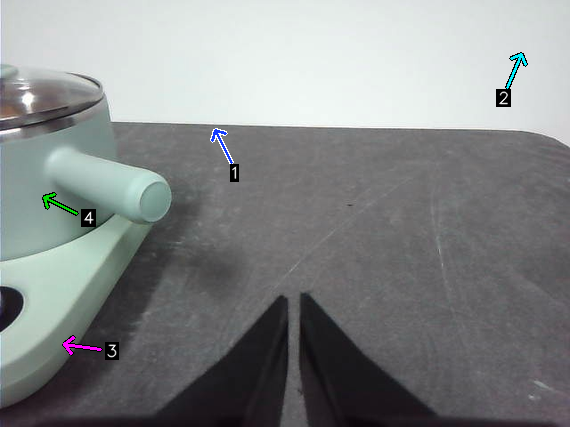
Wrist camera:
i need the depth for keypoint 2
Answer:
64.9cm
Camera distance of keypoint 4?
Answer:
26.4cm
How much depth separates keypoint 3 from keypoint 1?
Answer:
45.8cm
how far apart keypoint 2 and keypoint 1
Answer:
51.5cm
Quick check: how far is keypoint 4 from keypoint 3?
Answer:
9.8cm
